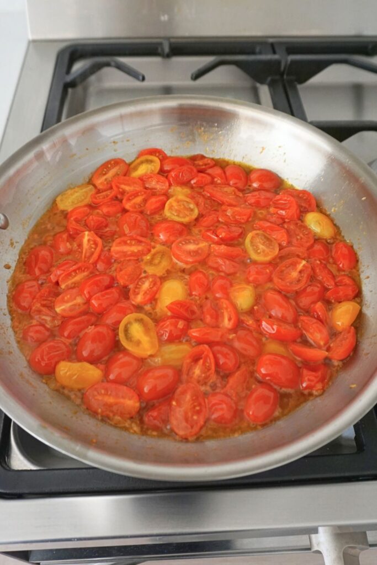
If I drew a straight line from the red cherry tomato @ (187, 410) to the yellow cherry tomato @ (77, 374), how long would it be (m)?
0.073 m
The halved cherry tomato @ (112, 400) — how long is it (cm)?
3.5 cm
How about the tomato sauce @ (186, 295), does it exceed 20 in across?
no
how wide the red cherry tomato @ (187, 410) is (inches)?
0.9 in
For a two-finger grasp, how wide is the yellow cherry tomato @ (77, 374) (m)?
0.017 m
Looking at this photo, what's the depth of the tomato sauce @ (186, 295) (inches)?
20.4 in
